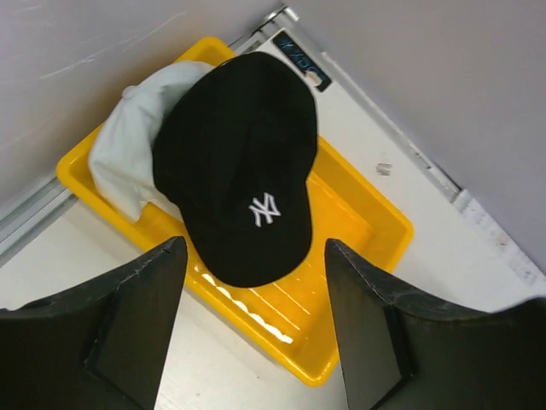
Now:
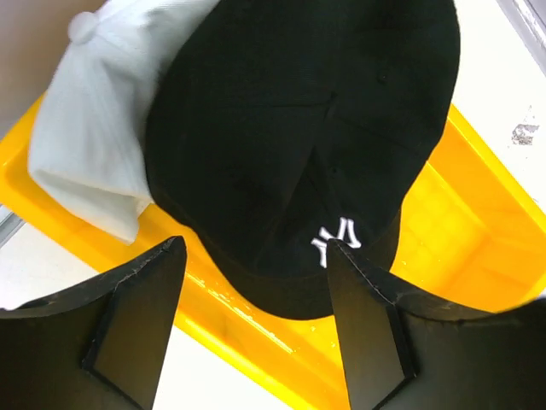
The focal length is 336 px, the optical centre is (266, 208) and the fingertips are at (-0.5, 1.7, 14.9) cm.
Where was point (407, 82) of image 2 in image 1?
[292, 121]
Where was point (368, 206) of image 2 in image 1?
[281, 188]
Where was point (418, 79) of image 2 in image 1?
[298, 120]
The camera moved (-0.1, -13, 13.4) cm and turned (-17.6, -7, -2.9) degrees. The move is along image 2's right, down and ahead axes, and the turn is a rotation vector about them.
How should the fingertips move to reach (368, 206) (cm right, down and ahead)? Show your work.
Match in image 1: (281, 188)
Lens distortion: small
With the camera's turn undone = (281, 188) rotated by (17.6, 7, 2.9) degrees = (329, 80)
Parallax in y = 80 - 206 = -126 px
Pixels from centre = 80 - 208 = -128 px
Depth = (focal length * move down - pixels from centre * move ahead) / parallax = (336 * (-13) - (-128) * 13.4) / (-126) = (-4368 - (-1715.2)) / (-126) = -2652.8 / (-126) = 21.1 cm
Right of the camera = (x - centre x) * depth / focal length = (368 - 266) * 21.1 / 336 = 6.4 cm
Down from the camera = (y - centre y) * depth / focal length = (206 - 208) * 21.1 / 336 = -0.1 cm
Offset = (right, down, depth) - fingertips = (6.4, -0.1, 21.1) - (-0.5, 1.7, 14.9) = (6.9, -1.8, 6.2) cm
Between the fingers? no
